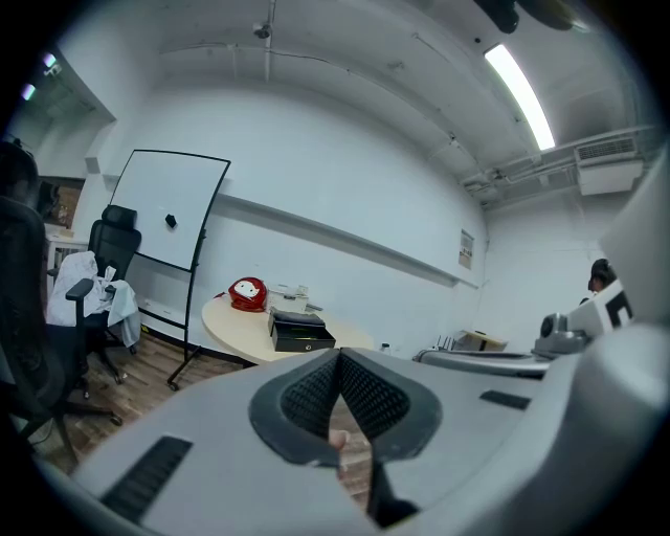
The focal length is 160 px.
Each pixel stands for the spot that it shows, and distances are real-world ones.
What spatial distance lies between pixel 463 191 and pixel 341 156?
2.157m

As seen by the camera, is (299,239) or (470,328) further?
(470,328)

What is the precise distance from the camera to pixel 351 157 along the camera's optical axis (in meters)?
1.403

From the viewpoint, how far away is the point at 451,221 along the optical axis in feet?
6.193

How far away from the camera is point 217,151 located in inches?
39.92

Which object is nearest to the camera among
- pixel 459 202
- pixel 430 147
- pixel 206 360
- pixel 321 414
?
pixel 321 414

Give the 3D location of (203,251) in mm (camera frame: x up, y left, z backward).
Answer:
(138, 1156, -1138)

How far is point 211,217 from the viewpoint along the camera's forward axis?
1.152m

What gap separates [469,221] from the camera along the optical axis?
6.790 feet

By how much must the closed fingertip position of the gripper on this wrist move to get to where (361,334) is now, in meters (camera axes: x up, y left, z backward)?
(-0.353, -0.146, -0.797)

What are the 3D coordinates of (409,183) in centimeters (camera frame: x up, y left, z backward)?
(98.9, -86.6, -163.4)

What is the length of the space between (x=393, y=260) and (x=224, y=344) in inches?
65.20

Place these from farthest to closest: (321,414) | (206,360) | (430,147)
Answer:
(430,147) > (206,360) > (321,414)

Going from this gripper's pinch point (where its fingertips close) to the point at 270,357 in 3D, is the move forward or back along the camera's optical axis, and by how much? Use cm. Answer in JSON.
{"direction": "forward", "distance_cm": 33.1}

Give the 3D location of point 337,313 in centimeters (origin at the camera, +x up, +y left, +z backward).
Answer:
(-45.3, -1.4, -151.5)

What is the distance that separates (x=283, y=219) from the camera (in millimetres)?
1348

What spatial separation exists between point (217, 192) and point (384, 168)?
161.8 centimetres

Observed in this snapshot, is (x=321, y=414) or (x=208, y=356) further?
(x=208, y=356)

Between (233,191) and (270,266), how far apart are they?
712 millimetres

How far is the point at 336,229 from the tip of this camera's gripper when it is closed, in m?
1.343

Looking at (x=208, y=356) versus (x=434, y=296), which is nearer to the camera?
(x=208, y=356)

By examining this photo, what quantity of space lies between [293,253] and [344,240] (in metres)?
0.510

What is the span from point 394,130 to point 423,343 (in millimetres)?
2888

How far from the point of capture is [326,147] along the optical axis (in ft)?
4.338

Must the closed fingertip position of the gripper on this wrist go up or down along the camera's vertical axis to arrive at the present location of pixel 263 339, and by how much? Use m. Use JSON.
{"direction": "down", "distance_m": 0.224}

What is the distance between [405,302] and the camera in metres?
1.766

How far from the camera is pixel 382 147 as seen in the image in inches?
59.97
